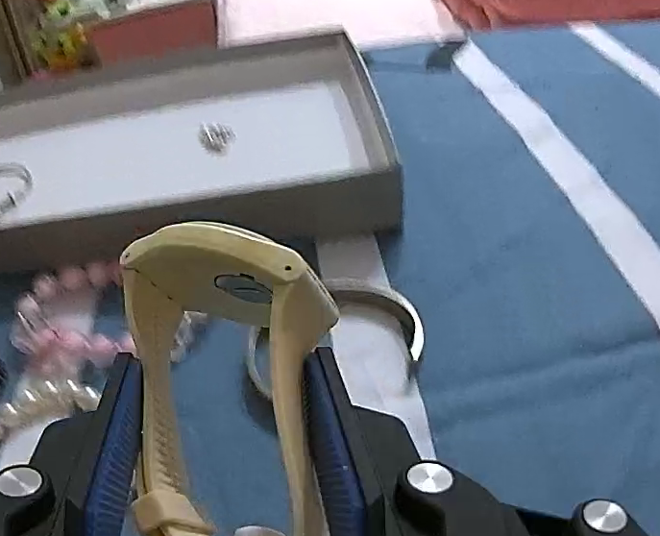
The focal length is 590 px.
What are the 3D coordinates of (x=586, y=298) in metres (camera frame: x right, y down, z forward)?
(0.109, 0.014, 0.234)

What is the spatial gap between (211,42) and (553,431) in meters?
1.971

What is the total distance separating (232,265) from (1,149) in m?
0.383

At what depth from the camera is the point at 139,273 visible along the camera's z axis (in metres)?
0.128

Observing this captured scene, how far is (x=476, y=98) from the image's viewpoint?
0.380 metres

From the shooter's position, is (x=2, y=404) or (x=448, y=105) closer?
(x=2, y=404)

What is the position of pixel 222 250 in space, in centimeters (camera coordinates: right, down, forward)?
(-2.2, -0.4, 11.9)

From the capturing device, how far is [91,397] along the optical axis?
0.688ft

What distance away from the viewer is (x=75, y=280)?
259mm

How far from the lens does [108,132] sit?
0.403 metres

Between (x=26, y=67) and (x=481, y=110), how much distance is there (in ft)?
7.716

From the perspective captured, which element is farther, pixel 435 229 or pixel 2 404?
pixel 435 229

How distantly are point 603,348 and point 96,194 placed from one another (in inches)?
11.23

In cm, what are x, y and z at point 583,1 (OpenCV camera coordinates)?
(54.3, -52.2, 105.1)

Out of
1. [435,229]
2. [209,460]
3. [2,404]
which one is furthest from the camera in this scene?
[435,229]

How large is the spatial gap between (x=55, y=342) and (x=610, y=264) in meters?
0.243

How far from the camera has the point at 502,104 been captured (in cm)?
36.9

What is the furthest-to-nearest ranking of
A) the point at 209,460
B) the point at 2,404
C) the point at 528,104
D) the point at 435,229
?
the point at 528,104, the point at 435,229, the point at 2,404, the point at 209,460

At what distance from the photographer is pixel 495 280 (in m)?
0.248

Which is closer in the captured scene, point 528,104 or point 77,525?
point 77,525

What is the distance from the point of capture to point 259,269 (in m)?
0.117

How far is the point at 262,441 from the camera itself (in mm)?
199

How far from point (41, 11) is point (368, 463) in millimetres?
2332
